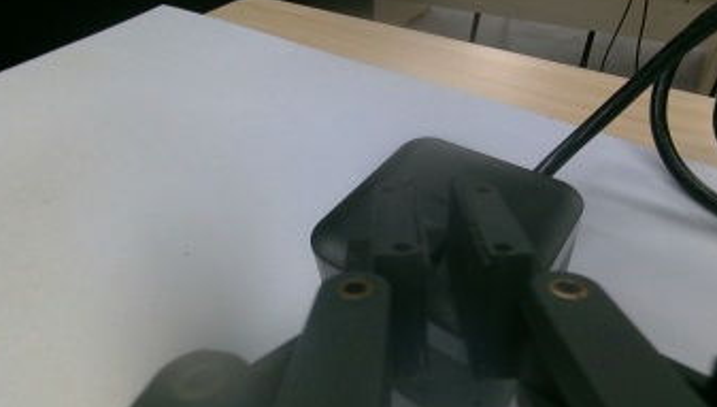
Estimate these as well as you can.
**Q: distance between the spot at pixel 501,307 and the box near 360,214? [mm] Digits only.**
57

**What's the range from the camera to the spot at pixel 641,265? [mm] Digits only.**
170

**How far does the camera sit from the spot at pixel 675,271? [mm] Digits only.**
166

